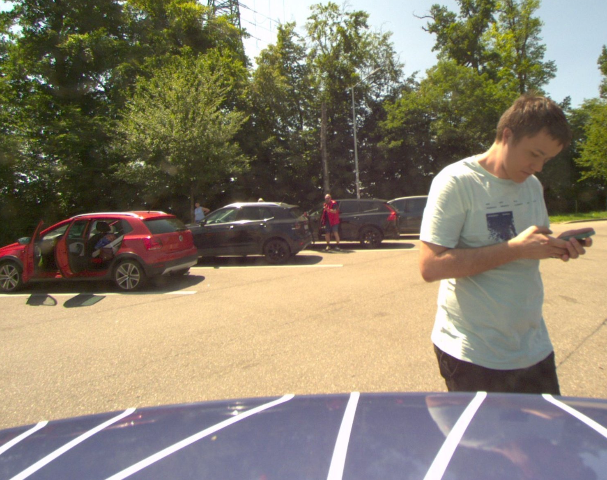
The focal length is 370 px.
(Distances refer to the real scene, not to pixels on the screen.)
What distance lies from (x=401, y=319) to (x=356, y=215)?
11.1 m

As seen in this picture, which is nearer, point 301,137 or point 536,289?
point 536,289

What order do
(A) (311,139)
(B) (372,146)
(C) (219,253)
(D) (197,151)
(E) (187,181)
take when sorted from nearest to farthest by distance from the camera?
(C) (219,253) → (D) (197,151) → (E) (187,181) → (A) (311,139) → (B) (372,146)

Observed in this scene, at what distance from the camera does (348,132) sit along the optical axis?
1149 inches

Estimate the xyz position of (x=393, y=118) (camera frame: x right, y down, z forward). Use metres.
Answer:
(6.72, -8.89, 26.22)

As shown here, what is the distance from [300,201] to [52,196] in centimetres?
1312

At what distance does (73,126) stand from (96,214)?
5.13 metres

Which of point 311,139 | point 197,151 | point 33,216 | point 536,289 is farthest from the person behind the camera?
point 311,139

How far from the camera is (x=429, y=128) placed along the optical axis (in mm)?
28721

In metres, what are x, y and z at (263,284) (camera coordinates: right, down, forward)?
(-0.75, 0.90, 8.15)

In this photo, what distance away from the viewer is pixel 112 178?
2211 cm

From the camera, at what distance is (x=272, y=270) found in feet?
31.9

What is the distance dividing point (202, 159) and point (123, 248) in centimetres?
985

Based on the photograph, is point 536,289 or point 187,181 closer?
point 536,289

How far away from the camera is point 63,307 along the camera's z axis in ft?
23.9

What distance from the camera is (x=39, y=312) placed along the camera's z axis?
23.4ft

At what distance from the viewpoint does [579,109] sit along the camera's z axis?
36673 mm

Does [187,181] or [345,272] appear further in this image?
[187,181]

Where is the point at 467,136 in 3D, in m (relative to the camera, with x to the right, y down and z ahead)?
(12.07, -7.49, 25.29)

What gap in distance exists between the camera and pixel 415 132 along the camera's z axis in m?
29.9

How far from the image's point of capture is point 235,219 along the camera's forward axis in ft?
32.7

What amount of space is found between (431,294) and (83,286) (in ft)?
25.7

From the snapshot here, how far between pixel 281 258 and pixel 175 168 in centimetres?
973
